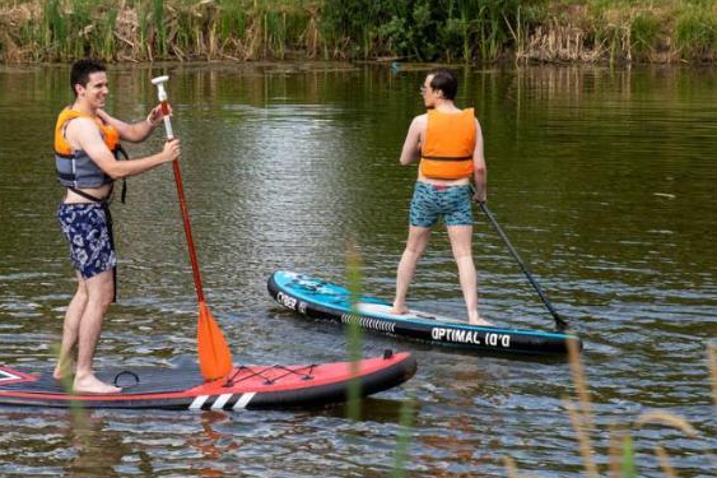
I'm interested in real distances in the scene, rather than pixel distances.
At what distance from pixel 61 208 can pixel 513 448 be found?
2.90m

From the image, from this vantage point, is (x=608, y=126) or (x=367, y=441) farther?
(x=608, y=126)

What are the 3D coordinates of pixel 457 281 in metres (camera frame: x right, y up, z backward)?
(0.78, -0.33, -15.49)

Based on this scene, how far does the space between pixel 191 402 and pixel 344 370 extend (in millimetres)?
1020

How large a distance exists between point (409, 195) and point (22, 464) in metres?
9.88

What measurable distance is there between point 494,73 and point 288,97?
4.71 meters

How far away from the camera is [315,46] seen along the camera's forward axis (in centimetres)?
3505

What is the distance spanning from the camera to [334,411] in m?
11.4

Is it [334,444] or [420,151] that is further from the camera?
[420,151]

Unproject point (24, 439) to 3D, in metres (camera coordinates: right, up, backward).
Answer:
(-1.82, -1.09, -10.81)

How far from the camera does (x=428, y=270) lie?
1594cm

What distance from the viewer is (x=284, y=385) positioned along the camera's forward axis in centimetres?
1136

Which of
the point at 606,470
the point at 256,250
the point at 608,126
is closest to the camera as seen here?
the point at 606,470

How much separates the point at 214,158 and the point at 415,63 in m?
12.8

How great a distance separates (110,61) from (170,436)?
77.5 ft

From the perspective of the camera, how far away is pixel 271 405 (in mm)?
11321

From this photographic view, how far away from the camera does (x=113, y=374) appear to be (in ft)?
39.0

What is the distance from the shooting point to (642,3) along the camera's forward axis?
34.9 metres

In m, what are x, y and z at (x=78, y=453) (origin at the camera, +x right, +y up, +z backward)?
(-1.48, -1.13, -10.48)

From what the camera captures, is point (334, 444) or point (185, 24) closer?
point (334, 444)

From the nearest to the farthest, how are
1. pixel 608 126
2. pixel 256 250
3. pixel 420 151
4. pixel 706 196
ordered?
pixel 420 151 → pixel 256 250 → pixel 706 196 → pixel 608 126

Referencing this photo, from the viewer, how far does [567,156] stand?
74.1 feet

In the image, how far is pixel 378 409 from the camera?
38.1 ft
